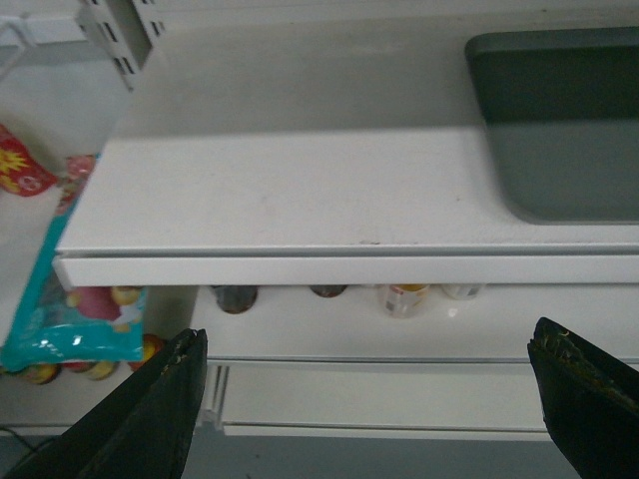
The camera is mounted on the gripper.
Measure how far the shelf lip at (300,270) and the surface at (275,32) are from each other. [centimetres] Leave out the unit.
33.6
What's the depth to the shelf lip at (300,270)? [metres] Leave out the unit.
0.310
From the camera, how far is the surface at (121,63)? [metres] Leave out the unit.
0.547
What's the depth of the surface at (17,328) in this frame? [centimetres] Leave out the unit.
53.7
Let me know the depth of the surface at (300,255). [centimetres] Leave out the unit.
31.5
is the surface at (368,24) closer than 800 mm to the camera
yes
